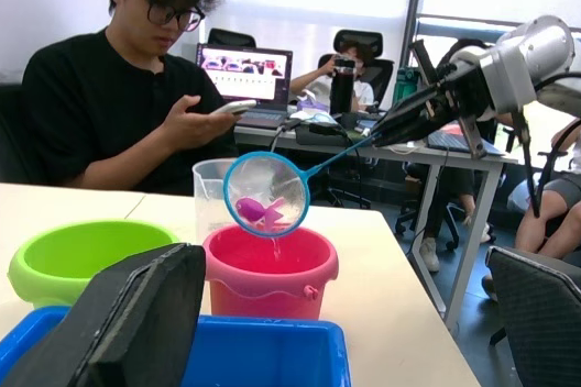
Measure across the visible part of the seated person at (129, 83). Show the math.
Real span: about 41.0 cm
Opposite edges: (22, 83), (214, 83)
Apparent span = 214 - 22 = 192 px
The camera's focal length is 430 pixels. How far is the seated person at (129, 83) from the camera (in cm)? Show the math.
Depth = focal length * real span / apparent span = 430 * 41.0 / 192 = 91.8 cm
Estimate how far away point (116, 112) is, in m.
0.909
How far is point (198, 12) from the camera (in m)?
0.858
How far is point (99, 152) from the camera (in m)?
0.926
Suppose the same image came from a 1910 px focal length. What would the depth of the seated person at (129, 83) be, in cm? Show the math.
Depth = focal length * real span / apparent span = 1910 * 41.0 / 192 = 407.9 cm
